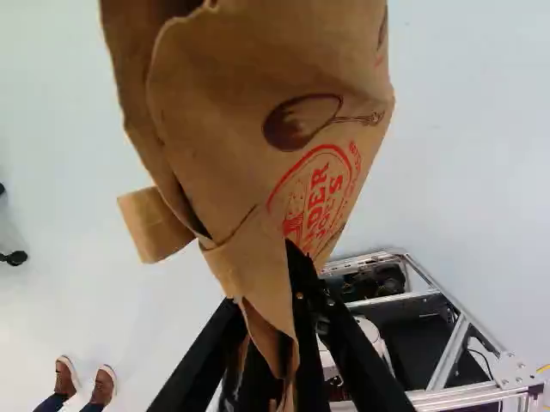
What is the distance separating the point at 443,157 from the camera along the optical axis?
71.4 cm

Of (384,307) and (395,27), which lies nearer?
(384,307)

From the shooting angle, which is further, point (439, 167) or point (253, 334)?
point (439, 167)

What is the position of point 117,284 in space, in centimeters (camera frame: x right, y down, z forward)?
(-86.7, 37.2, 105.4)

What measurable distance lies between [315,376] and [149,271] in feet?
3.810

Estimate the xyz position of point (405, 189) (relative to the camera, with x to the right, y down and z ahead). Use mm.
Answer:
(448, -89, 754)

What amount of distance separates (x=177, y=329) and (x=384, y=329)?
102.8cm

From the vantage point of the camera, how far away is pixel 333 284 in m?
0.777

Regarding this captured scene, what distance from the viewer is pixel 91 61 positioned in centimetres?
80.4

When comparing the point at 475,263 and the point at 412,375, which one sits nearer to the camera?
the point at 412,375

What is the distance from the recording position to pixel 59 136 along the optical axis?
0.899 meters

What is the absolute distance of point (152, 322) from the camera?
3.533 feet

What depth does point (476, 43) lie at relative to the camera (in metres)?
0.640

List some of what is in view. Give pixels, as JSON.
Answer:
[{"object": "paper grocery bag", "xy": [232, 112]}]

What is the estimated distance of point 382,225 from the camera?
79.4 cm

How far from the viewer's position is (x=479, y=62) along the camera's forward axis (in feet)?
2.120

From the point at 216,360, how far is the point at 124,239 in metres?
1.152

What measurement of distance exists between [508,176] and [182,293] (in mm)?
1419
